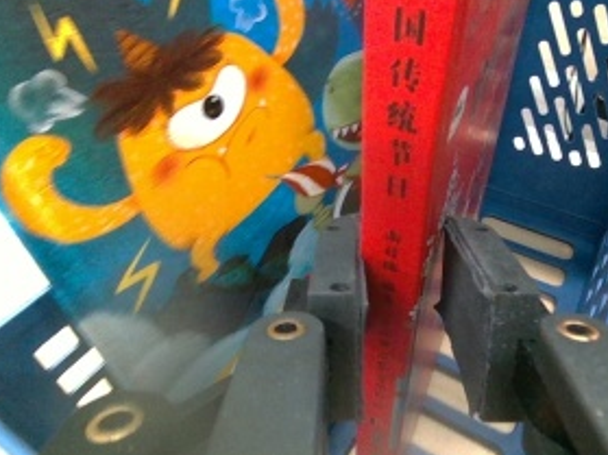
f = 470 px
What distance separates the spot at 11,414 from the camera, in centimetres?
17.1 cm

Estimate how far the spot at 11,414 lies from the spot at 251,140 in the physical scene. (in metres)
0.125 m

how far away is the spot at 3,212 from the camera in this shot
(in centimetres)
14.1 cm

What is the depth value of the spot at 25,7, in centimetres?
12.7 cm

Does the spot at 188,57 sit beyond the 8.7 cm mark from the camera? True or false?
true

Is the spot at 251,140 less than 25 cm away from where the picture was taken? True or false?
true

